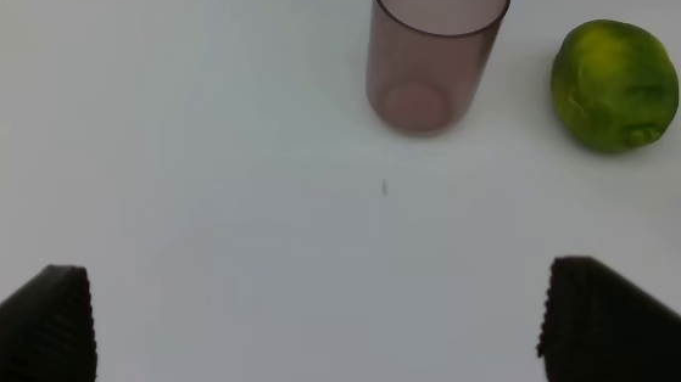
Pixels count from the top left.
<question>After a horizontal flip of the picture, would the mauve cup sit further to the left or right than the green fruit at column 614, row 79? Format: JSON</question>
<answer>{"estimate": "right"}</answer>
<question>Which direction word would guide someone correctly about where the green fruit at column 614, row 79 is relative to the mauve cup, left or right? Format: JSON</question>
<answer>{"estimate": "right"}</answer>
